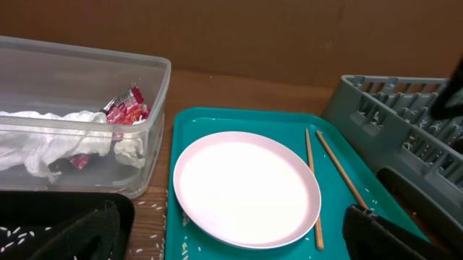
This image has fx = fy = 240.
- Determine if the plate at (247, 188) is positioned left of the end effector. Yes or no?
- no
- How far is the fingertip position from the tray at (200, 121)? Reply in plain English.
- 33.0 cm, roughly.
- How deep is the plate relative to the fingertips, in the gripper's pointing direction? Reply in plain English.
- About 17.4 cm.
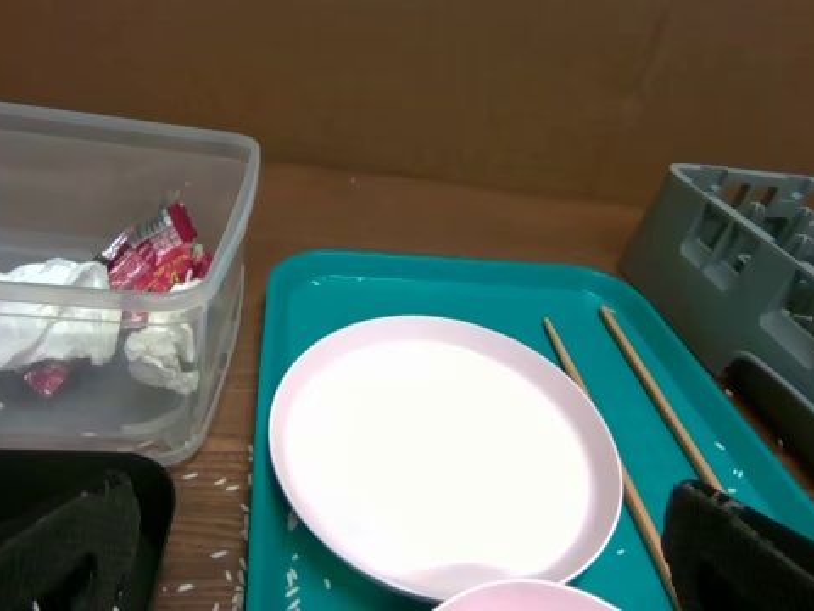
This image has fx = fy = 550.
- Determine if the plate at (445, 457) is positioned left of the end effector. Yes or no?
- no
- How far is the fingertip position from the tray at (336, 289)? Reply in plain English.
- 32.7 cm, roughly.
- How deep is the plate at (445, 457) relative to the fingertips, in the gripper's pointing direction? Reply in plain English.
- About 16.3 cm.
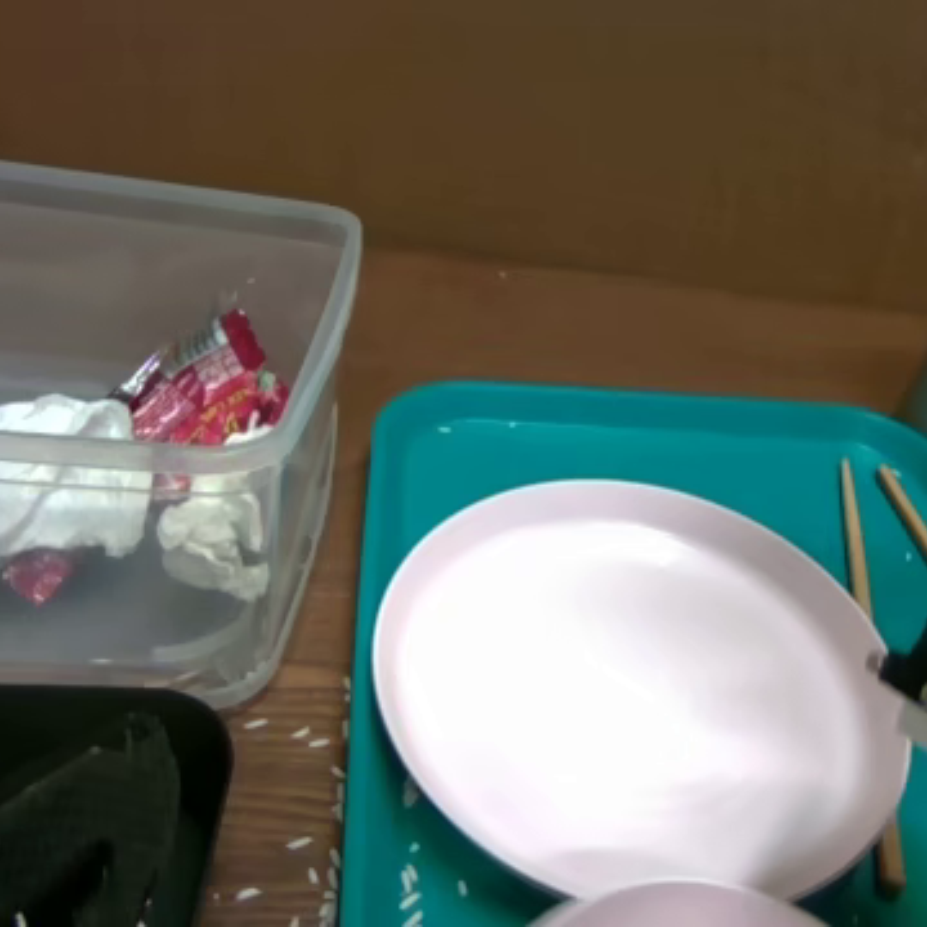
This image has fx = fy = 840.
- Determine if the tray at (477, 439) is positioned left of the end effector. Yes or no?
- yes
- How far is the fingertip position from the plate at (637, 706)? Reply in plain English.
- 20.9 cm, roughly.
- How deep is the tray at (477, 439) relative to the fingertips, in the gripper's pointing direction? Reply in plain English.
- About 30.9 cm.
